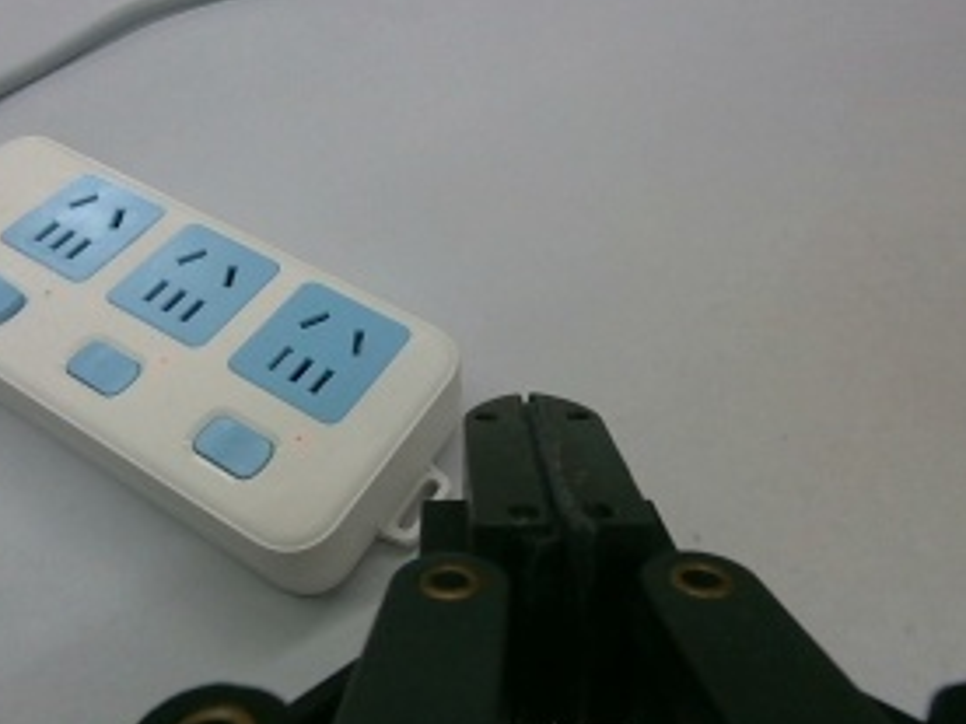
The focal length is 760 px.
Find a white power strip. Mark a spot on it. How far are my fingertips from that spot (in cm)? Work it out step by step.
Where the fingertips would meet: at (530, 456), depth ≈ 11.4 cm
White power strip: at (257, 389), depth ≈ 18.7 cm
Ahead = object depth - fingertip depth = 18.7 - 11.4 = 7.3 cm
Right of the fingertips ≈ -6.1 cm
Down from the fingertips ≈ -1.2 cm
Straight-line distance = √(ahead² + right² + down²) = √(7.3² + (-6.1)² + (-1.2)²) = 9.6 cm
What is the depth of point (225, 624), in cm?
18.2
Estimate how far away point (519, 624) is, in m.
0.081
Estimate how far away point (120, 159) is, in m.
0.277
